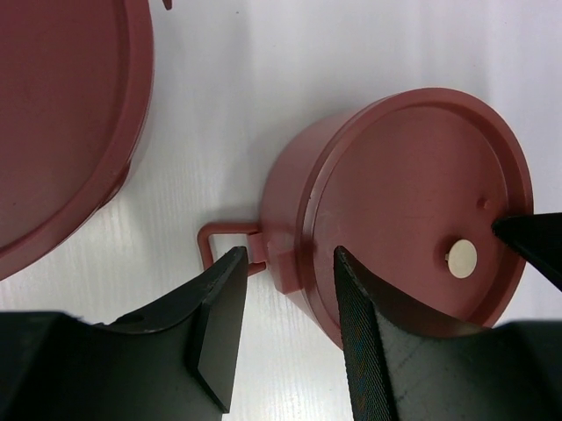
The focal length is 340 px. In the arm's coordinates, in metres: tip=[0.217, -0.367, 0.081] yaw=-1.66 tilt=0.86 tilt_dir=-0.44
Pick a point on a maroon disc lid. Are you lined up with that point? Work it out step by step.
Maroon disc lid: at (416, 177)
Spot straight below the gripper: (284, 253)
Offset right in the image: about 0.072 m
Offset up in the image: about 0.034 m
Image right, in the arm's axes = (cos(yaw), sin(yaw)) = (cos(-1.66), sin(-1.66)) = (-0.089, -0.996)
Image up, in the arm's axes = (-sin(yaw), cos(yaw)) = (0.996, -0.089)
Move = offset right * image right + offset up * image up = 0.072 * (-0.089, -0.996) + 0.034 * (0.996, -0.089) = (0.027, -0.075) m
Goal = tip + move = (0.217, -0.367) + (0.027, -0.075) = (0.244, -0.442) m
Distance to move = sqrt(0.027^2 + (-0.075)^2) = 0.080 m
Lined up (within 0.02 m)? 0.080 >= 0.02, so no
